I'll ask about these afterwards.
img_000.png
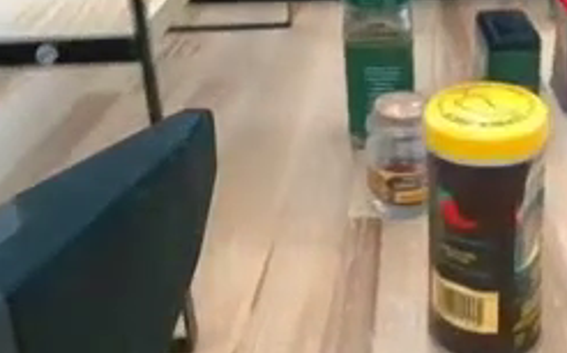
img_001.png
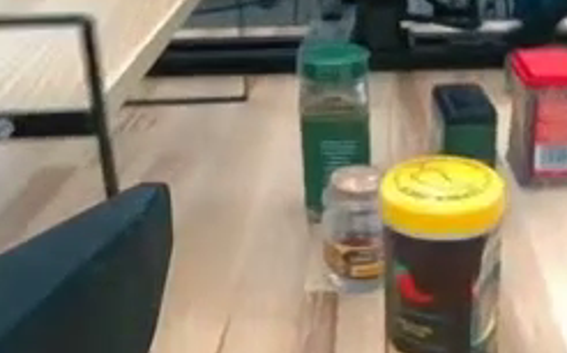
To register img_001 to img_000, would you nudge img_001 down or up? up
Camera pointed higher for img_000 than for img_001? no
